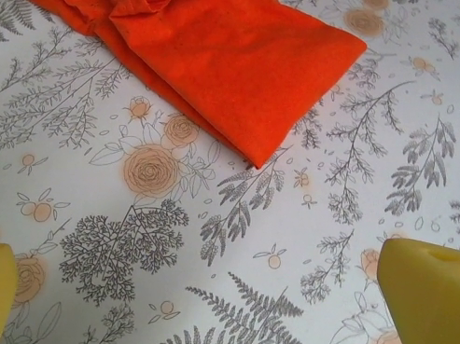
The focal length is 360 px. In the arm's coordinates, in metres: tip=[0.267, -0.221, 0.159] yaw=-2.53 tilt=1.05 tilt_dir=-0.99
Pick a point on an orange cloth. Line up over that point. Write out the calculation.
Orange cloth: at (241, 61)
Going straight down, the gripper lands at: (183, 321)
Gap right in the picture ≈ 0.046 m
Gap up in the picture ≈ 0.185 m
Picture right, in the arm's axes = (cos(yaw), sin(yaw)) = (cos(-2.53), sin(-2.53)) = (-0.819, -0.574)
Picture up, in the arm's axes = (-sin(yaw), cos(yaw)) = (0.574, -0.819)
Move = gap right × picture right + gap up × picture up = 0.046 × (-0.819, -0.574) + 0.185 × (0.574, -0.819) = (0.069, -0.178) m
New position = tip + move = (0.267, -0.221) + (0.069, -0.178) = (0.336, -0.399) m
Distance to move = √(0.069² + (-0.178)²) = 0.191 m
Lined up to begin with (within 0.02 m)? 0.191 ≥ 0.02, so no
